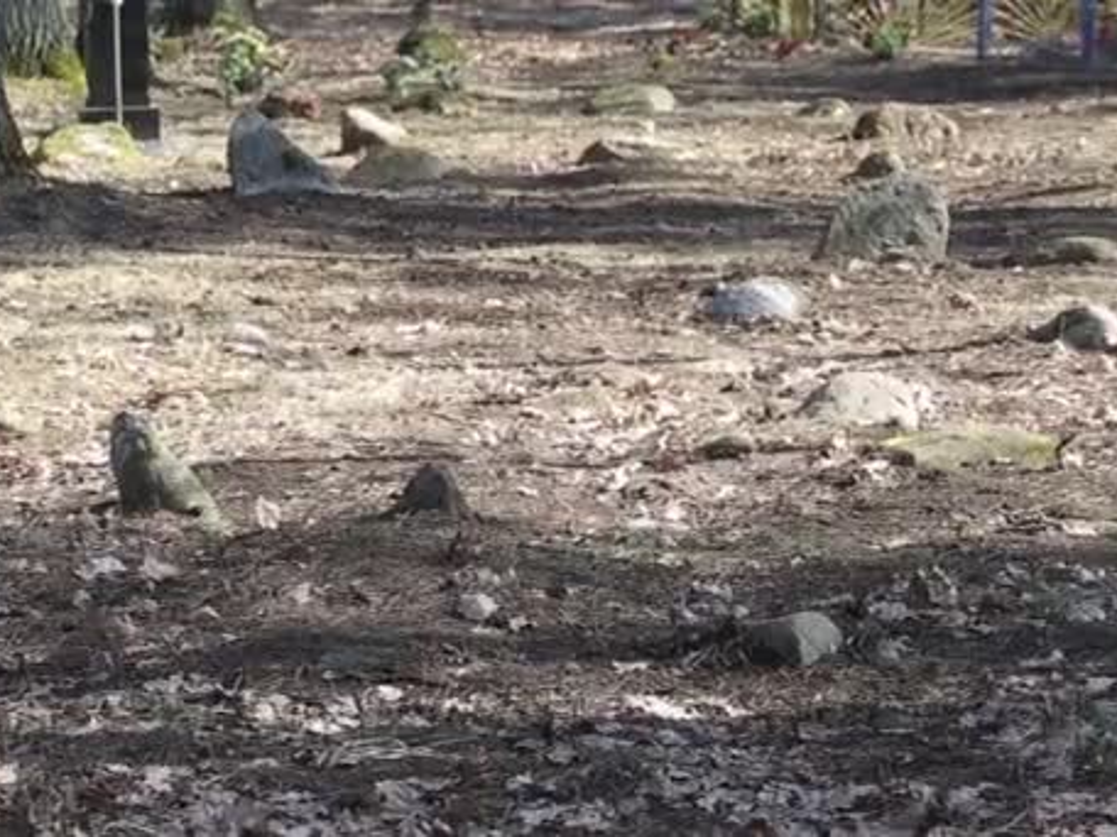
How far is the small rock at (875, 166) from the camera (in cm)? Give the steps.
Endpoints: (846, 178), (905, 163)
Physical span ≈ 35.8 cm
Span in pixels = √((905 - 846)² + (178 - 163)²) = 61 px
Focal length ≈ 2700 px
Depth = focal length · physical span / span in pixels = 2700 · 35.8 / 61 = 1584.6 cm
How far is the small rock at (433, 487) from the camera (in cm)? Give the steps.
Endpoints: (389, 508), (471, 511)
Physical span ≈ 20.6 cm
Span in pixels = √((471 - 389)² + (511 - 508)²) = 82 px
Depth = focal length · physical span / span in pixels = 2700 · 20.6 / 82 = 678.3 cm
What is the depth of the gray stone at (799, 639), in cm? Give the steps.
Endpoints: (747, 652), (842, 629)
Physical span ≈ 20.5 cm
Span in pixels = √((842 - 747)² + (652 - 629)²) = 98 px
Depth = focal length · physical span / span in pixels = 2700 · 20.5 / 98 = 564.8 cm
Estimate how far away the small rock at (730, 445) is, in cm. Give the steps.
Endpoints: (697, 449), (756, 446)
Physical span ≈ 17.1 cm
Span in pixels = √((756 - 697)² + (449 - 446)²) = 59 px
Depth = focal length · physical span / span in pixels = 2700 · 17.1 / 59 = 782.5 cm
